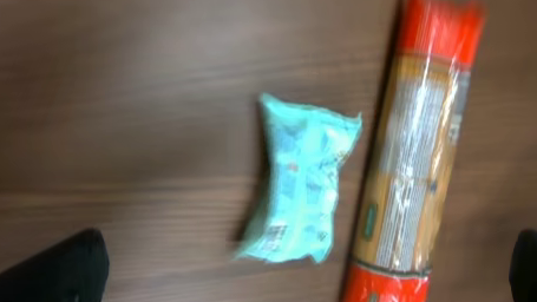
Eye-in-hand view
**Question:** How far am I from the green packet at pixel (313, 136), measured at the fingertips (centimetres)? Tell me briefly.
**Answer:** Roughly 20.0 centimetres.

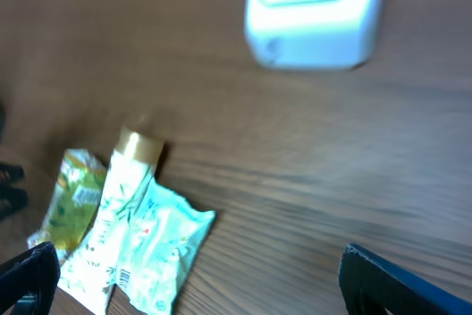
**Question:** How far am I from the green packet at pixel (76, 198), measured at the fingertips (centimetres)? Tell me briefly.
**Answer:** Roughly 27.1 centimetres.

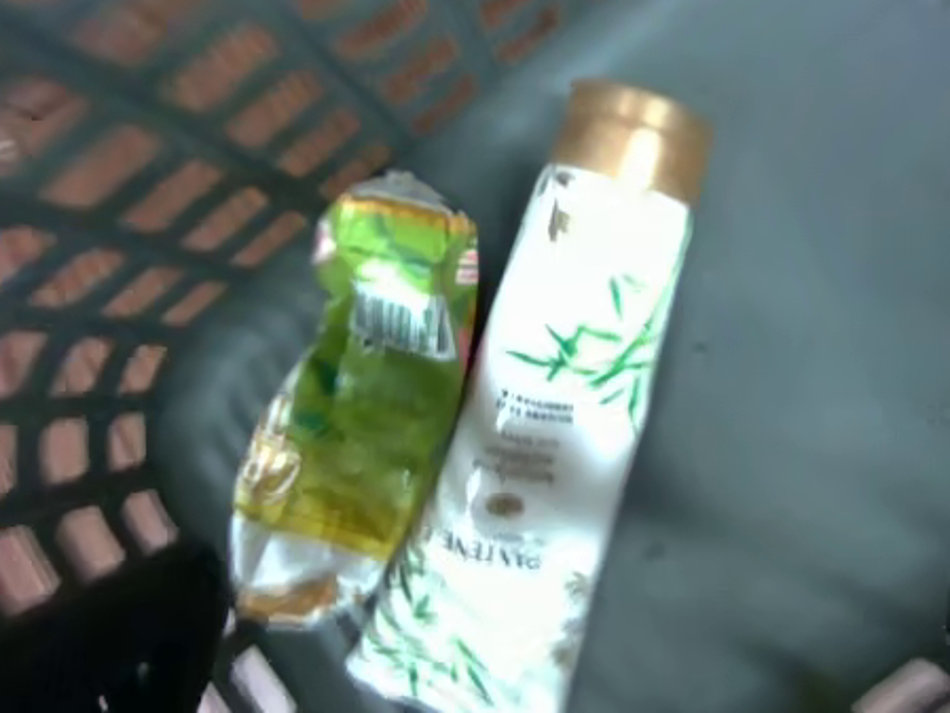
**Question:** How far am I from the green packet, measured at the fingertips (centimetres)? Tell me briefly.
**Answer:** Roughly 11.5 centimetres.

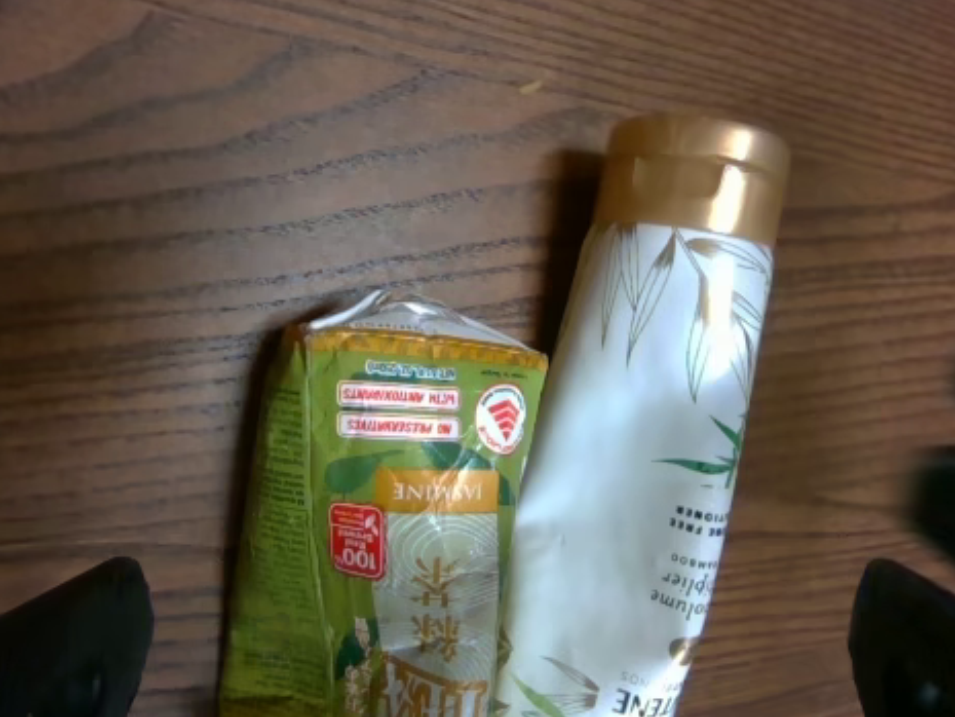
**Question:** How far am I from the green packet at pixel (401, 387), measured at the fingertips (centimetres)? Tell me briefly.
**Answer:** Roughly 4.9 centimetres.

